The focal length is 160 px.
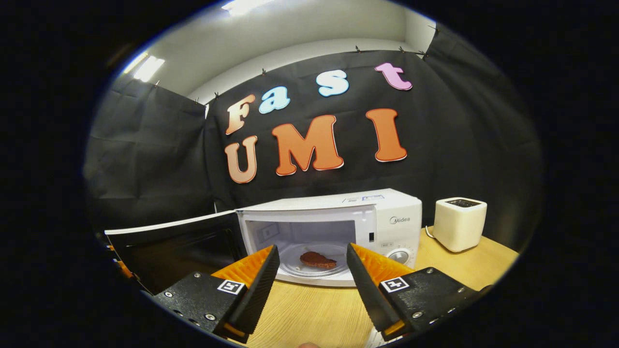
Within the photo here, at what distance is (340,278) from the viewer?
0.282 m

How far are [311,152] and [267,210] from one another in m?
0.483

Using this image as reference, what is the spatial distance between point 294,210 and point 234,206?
0.761 metres

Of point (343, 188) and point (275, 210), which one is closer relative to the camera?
point (275, 210)

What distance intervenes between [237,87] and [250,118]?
19.11 inches

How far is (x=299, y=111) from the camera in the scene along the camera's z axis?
2.511ft

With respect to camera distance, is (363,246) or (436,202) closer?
(363,246)

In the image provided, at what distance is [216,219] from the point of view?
28.8 cm

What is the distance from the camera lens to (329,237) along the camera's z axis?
53.9cm

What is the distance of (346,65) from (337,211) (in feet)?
3.214

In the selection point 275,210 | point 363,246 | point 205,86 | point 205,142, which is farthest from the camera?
point 205,86

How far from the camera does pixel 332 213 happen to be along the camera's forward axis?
0.271m

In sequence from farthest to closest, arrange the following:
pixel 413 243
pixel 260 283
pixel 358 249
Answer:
1. pixel 413 243
2. pixel 358 249
3. pixel 260 283

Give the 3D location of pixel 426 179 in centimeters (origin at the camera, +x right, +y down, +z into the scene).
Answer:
(53.0, 0.6, 56.3)

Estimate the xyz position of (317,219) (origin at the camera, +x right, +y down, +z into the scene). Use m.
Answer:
(0.012, 0.090, 0.280)

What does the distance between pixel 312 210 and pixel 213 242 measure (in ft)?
0.819

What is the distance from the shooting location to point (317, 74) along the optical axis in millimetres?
742

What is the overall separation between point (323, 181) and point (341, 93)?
0.544 metres

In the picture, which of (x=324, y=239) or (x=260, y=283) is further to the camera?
(x=324, y=239)

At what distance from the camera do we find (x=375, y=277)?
3.17 inches

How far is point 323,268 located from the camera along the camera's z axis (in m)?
0.342

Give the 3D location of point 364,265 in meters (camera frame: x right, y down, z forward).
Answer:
(0.044, 0.082, 0.102)

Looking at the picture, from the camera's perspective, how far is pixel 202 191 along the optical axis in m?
0.892
